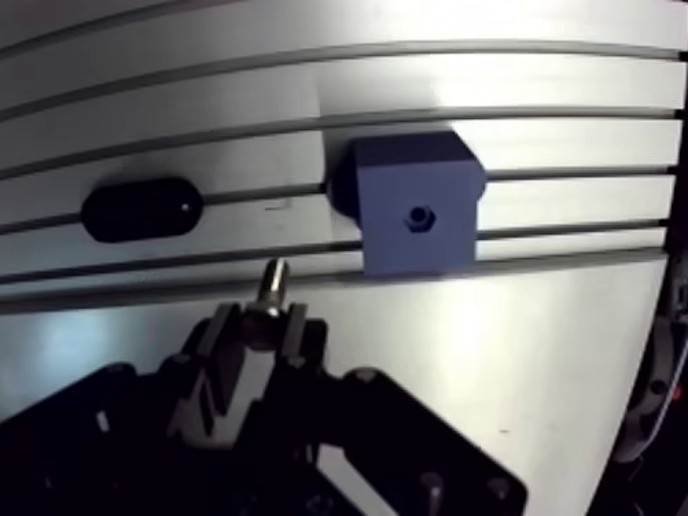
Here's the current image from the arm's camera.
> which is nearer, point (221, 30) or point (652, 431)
Point (221, 30).
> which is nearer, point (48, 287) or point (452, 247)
Point (452, 247).
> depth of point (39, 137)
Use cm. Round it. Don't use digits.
Thirty-six centimetres.
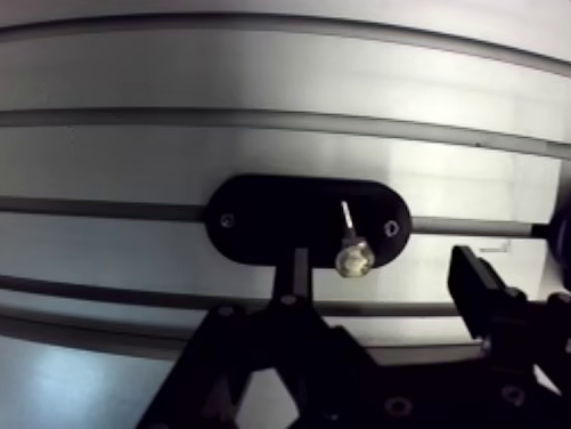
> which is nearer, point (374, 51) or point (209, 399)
Point (209, 399).
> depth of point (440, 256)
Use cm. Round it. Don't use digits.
Twenty-three centimetres.
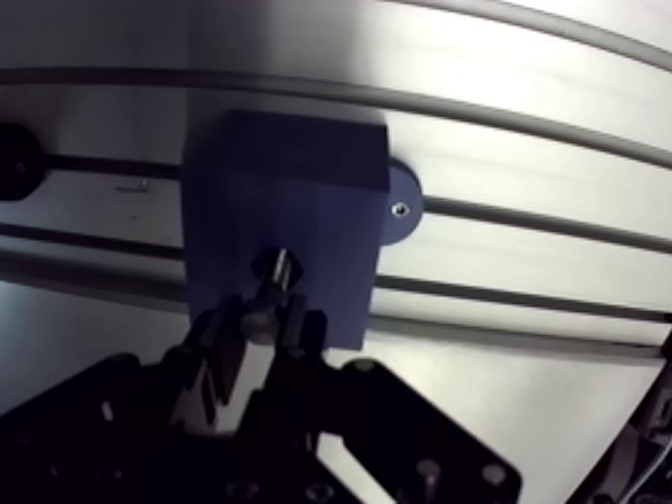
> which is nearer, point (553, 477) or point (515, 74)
Point (515, 74).
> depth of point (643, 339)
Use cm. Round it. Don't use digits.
Twenty-nine centimetres.
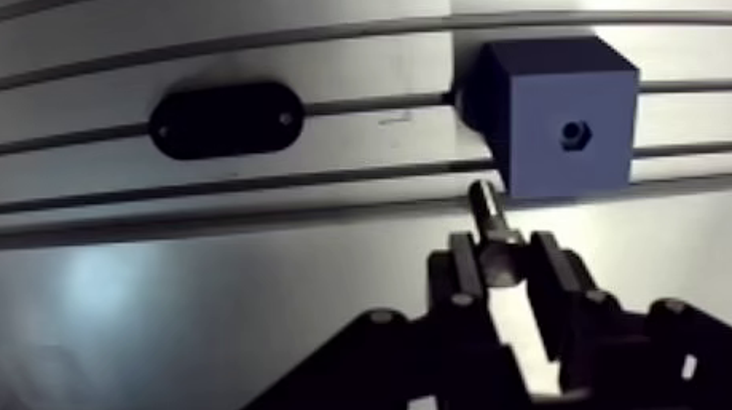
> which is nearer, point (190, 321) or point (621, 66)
Point (621, 66).
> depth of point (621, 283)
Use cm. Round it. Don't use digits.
Forty-five centimetres.
